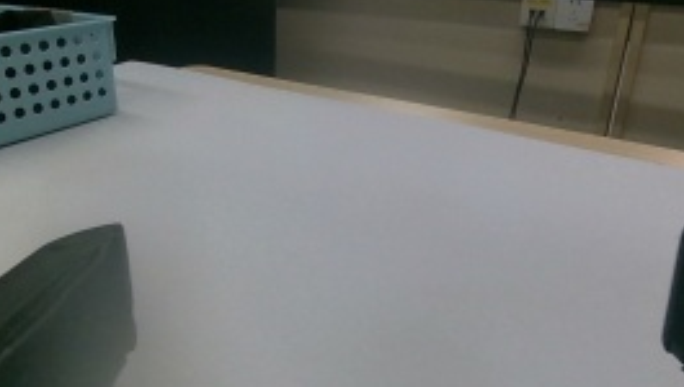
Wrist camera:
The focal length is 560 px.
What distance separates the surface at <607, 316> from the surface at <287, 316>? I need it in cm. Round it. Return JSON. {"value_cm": 14}
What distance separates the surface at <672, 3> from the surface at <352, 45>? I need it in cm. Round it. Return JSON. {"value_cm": 87}
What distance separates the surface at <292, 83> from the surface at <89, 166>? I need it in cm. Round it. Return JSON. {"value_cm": 32}
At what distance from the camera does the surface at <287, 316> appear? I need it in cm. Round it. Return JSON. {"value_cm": 25}
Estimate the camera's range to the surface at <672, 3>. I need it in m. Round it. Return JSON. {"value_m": 1.21}
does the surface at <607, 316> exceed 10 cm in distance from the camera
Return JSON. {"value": true}
